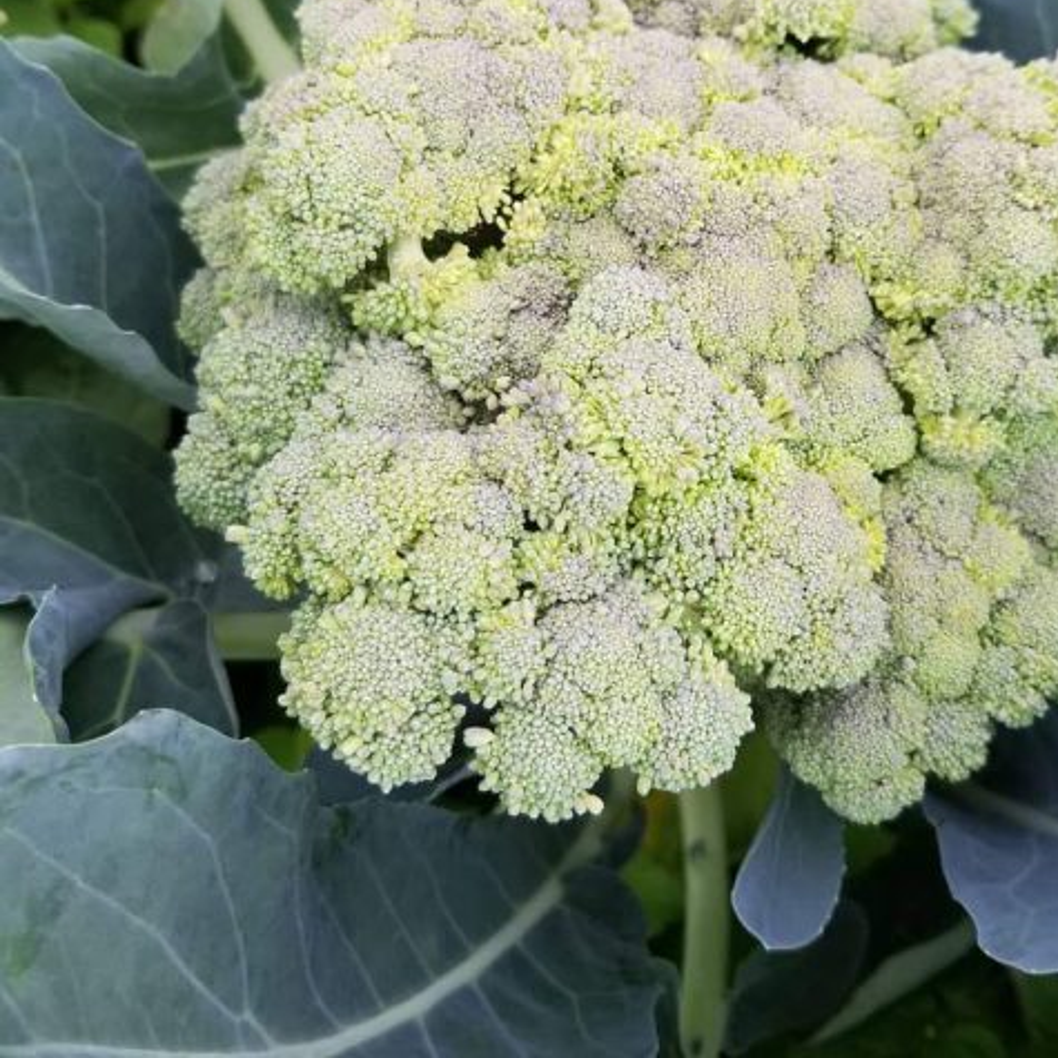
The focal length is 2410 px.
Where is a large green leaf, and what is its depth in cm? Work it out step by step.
Position in the image: (150, 99)
Endpoints: (14, 47), (237, 130)
Apparent size = √((237 - 14)² + (130 - 47)²) = 238 px
Physical size ≈ 4.7 cm
Depth = focal length · physical size / apparent size = 2410 · 4.7 / 238 = 47.6 cm
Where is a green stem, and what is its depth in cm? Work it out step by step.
Position in the image: (898, 978)
Endpoints: (811, 1041), (972, 927)
Apparent size = √((972 - 811)² + (1041 - 927)²) = 197 px
Physical size ≈ 3.9 cm
Depth = focal length · physical size / apparent size = 2410 · 3.9 / 197 = 47.7 cm
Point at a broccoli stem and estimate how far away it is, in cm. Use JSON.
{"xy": [259, 32], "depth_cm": 49.5}
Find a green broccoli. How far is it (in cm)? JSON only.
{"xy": [678, 339], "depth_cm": 38.7}
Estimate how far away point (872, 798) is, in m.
0.409
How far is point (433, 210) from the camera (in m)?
0.394
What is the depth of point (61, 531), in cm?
43.3
